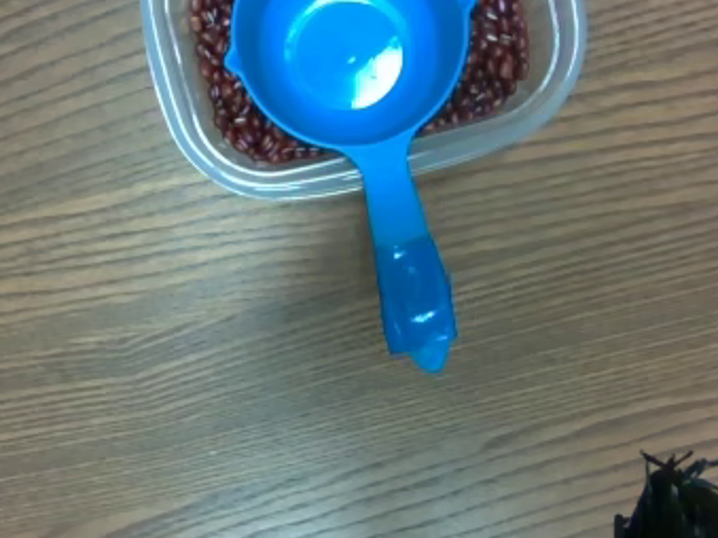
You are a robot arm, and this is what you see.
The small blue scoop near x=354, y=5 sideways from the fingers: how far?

right 0.02 m

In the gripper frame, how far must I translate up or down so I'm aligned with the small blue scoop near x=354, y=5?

up 0.05 m

